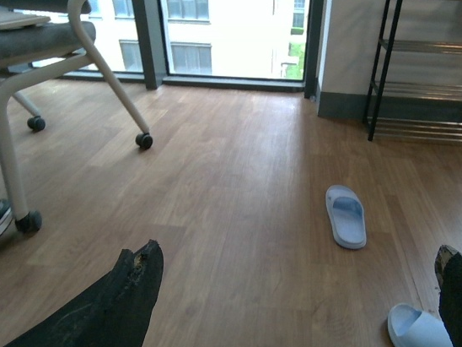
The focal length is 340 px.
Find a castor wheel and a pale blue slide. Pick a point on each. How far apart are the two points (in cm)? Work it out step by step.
Castor wheel: at (29, 224), depth: about 81.5 cm
Pale blue slide: at (344, 206), depth: about 93.1 cm
Offset in the image plane: about 79.7 cm
Depth offset = 93.1 - 81.5 = 11.6 cm
Distance = sqrt(offset in the image plane^2 + depth offset^2) = sqrt(79.7^2 + 11.6^2) = 80.5 cm
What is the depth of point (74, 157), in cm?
117.9
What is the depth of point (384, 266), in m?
0.772
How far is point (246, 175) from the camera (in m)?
1.097
